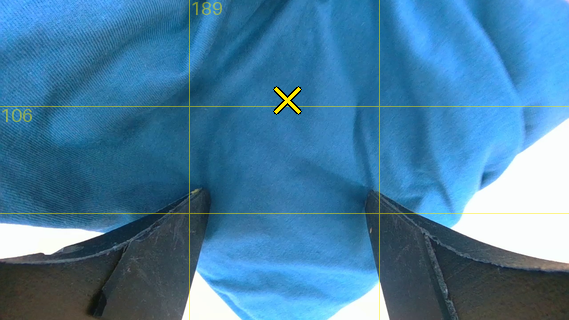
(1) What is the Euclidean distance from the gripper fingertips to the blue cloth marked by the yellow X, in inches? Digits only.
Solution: 2.0
